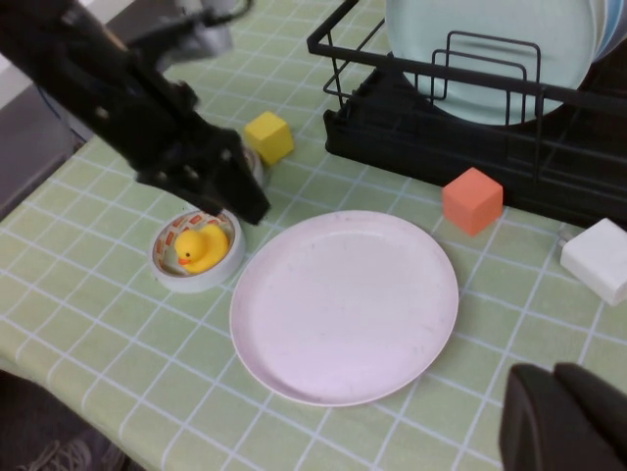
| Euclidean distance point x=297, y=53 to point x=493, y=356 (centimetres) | 46.9 |
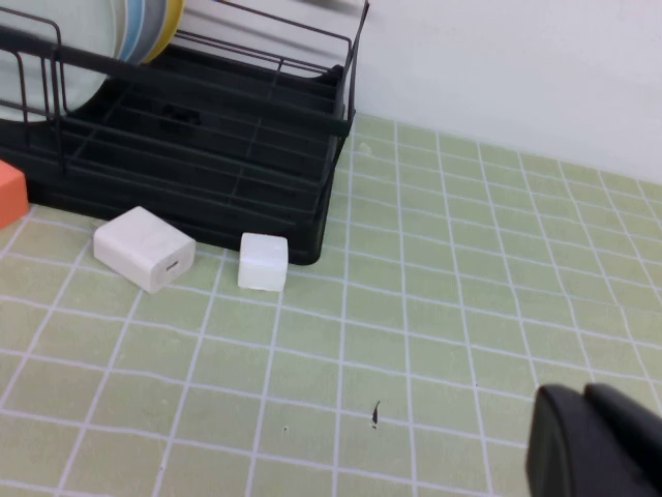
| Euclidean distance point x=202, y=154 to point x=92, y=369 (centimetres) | 21.1 |
